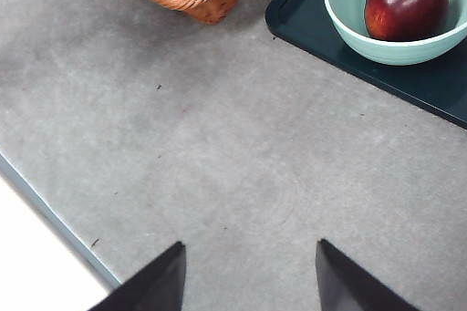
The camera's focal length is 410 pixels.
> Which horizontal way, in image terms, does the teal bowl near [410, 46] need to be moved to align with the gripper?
Left
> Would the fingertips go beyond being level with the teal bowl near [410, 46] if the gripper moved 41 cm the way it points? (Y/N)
Y
